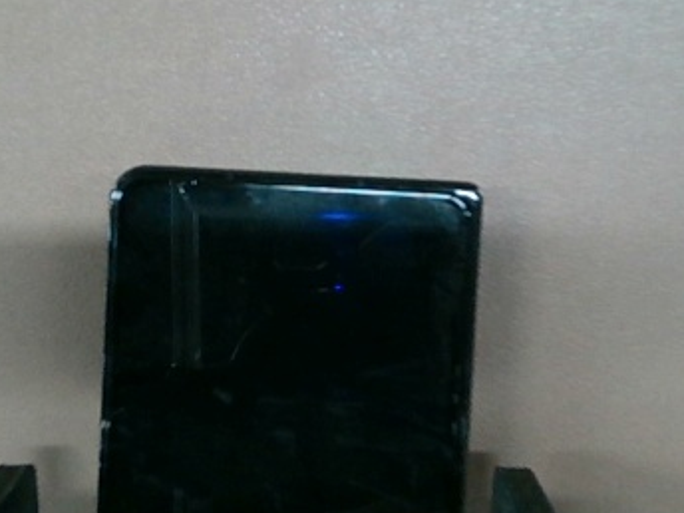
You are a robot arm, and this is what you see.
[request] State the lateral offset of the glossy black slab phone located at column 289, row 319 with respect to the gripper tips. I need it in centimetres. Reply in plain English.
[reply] For the glossy black slab phone located at column 289, row 319: 0.6cm to the right.
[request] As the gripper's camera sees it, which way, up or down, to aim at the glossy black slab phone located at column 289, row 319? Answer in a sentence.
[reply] Move the hand up.
